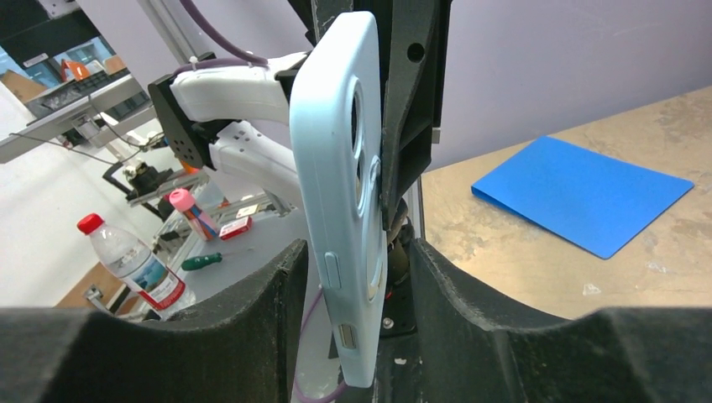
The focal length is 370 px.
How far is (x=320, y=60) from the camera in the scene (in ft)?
0.29

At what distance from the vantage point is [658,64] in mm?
564

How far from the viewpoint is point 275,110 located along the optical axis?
0.36 meters

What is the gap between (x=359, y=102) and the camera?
102 mm

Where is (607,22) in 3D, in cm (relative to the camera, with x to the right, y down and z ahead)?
(36.5, -27.6, 53.7)

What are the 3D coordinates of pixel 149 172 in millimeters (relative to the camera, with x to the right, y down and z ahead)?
(-882, -145, 1493)

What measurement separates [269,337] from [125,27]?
826mm

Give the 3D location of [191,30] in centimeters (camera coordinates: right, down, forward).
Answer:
(-28.8, -29.7, 60.6)

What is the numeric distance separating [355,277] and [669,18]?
0.68m

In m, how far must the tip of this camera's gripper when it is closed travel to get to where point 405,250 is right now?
0.39

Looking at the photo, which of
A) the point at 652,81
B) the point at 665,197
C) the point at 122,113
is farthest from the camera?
the point at 122,113

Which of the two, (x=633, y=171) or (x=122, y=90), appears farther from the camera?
(x=122, y=90)

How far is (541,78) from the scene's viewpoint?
59.9 cm

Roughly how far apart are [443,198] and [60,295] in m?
2.34

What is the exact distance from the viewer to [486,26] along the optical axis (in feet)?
1.84

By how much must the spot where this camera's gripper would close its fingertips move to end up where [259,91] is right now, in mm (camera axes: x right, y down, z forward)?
(-100, -129, 207)

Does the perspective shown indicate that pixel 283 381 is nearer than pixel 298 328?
Yes

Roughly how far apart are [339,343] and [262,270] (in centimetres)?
5.6

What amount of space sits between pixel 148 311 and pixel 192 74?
1.453ft

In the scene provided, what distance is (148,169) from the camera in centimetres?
150.5

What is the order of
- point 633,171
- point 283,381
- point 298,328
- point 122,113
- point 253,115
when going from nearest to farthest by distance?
point 283,381
point 298,328
point 253,115
point 633,171
point 122,113

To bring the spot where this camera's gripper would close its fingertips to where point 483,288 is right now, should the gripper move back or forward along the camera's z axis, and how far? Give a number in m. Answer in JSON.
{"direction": "back", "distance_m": 0.057}

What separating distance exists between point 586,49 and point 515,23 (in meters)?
0.12

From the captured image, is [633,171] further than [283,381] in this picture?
Yes

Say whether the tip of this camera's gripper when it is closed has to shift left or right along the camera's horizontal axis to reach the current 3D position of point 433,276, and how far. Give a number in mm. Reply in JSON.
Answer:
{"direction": "right", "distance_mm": 21}

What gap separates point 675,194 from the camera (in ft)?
1.43

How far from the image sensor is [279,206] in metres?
0.80
